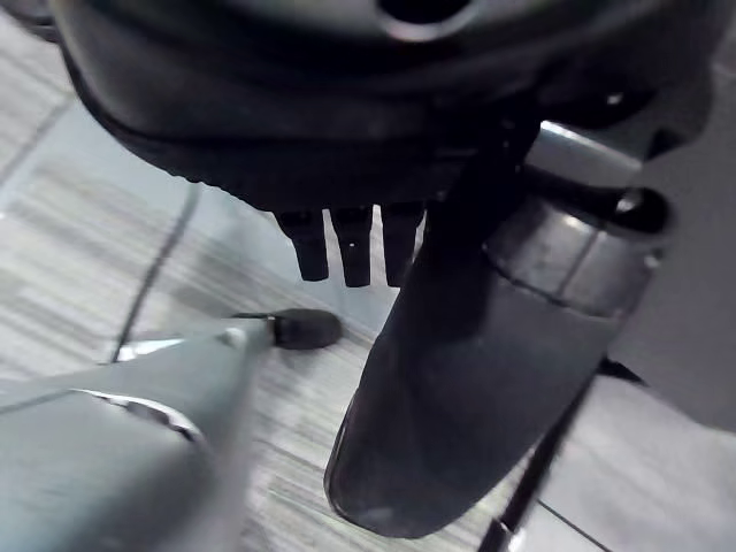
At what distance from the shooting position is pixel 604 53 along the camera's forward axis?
0.043 meters

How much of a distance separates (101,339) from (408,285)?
68.3cm

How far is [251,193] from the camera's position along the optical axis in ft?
0.258

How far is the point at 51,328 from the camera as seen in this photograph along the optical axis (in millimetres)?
557

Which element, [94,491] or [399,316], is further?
[94,491]

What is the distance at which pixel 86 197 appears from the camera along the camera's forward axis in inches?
22.50

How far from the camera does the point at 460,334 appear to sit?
0.073 m

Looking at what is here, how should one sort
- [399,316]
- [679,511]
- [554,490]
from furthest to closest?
1. [554,490]
2. [679,511]
3. [399,316]

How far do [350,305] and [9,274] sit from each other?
0.539 meters

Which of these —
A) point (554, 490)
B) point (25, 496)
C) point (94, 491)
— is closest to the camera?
point (25, 496)

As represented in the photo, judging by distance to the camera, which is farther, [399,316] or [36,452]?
[36,452]

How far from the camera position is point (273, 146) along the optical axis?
0.205 feet

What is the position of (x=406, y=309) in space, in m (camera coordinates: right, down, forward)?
(0.005, 0.005, 0.088)

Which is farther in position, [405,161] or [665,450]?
[665,450]

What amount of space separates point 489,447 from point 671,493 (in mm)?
666

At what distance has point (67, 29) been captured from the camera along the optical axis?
0.043 meters

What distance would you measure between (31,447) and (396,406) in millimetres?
179

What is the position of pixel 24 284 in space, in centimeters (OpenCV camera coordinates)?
(-57.4, -0.9, 54.9)

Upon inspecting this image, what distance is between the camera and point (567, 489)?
64.7 cm

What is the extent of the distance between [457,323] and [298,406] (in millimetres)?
619

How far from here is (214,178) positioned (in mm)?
72

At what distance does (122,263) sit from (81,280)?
66mm

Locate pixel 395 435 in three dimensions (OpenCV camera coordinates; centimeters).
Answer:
(0.2, 3.8, 9.2)
